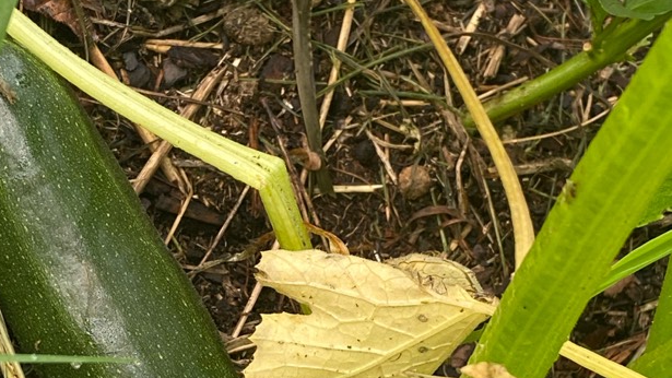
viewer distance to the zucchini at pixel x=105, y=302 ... 59.3 cm.
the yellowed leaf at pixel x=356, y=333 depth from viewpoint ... 56.3 cm.
